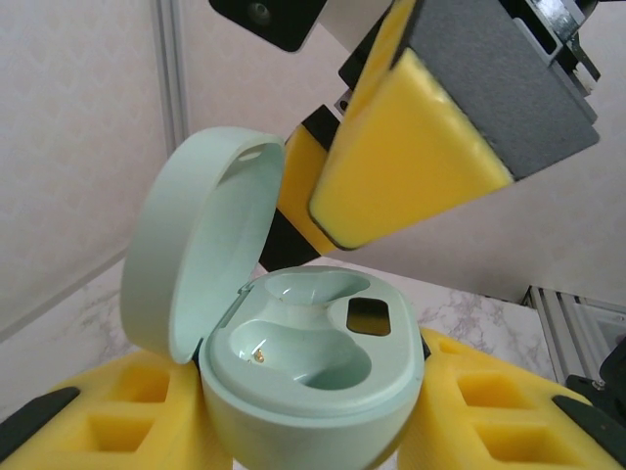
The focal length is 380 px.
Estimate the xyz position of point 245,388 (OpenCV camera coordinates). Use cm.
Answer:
(-1.1, 2.6, 6.5)

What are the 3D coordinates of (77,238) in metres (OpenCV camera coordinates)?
(-0.382, 0.006, 0.626)

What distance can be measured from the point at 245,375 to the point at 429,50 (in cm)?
7.1

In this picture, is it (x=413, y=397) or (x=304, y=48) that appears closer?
(x=413, y=397)

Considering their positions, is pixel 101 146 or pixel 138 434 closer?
pixel 138 434

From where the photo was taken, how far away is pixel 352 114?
9.2 centimetres

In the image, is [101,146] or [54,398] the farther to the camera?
[101,146]

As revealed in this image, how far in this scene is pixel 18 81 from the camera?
1.556 ft

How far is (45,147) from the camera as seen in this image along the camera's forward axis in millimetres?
531

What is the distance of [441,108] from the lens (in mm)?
74

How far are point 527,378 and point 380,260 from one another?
2.346 feet

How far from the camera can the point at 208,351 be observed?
0.249ft

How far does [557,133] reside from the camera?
82 mm

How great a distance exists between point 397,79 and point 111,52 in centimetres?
66.8

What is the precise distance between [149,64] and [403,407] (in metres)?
0.76

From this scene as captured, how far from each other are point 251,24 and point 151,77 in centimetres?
63.8

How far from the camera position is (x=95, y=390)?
69 millimetres

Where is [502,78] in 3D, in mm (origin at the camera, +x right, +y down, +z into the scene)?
(40, -32, 79)

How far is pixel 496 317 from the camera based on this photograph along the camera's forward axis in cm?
61.5

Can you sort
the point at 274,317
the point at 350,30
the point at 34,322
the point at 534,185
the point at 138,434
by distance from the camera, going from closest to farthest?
the point at 138,434 < the point at 274,317 < the point at 350,30 < the point at 34,322 < the point at 534,185

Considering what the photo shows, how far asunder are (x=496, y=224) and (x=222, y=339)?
2.260 feet

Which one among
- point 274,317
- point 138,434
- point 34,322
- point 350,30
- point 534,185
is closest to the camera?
point 138,434

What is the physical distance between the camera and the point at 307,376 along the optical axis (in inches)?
3.03
